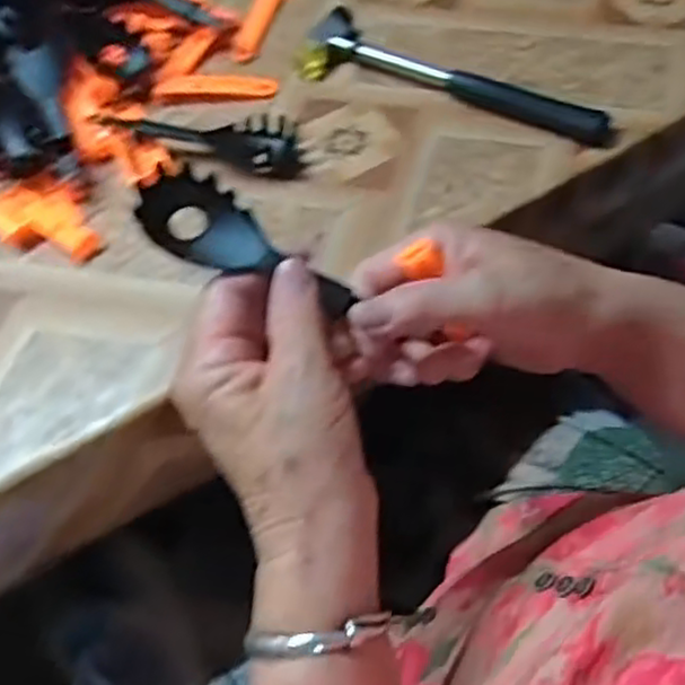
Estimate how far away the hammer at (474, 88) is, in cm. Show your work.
Opposite edges: (307, 41), (610, 118)
Physical size parallel to the image plane ≈ 20.8 cm
Apparent size = √((610 - 307)² + (118 - 41)²) = 313 px
Focal length ≈ 800 px
Depth = focal length × physical size / apparent size = 800 × 20.8 / 313 = 53.2 cm
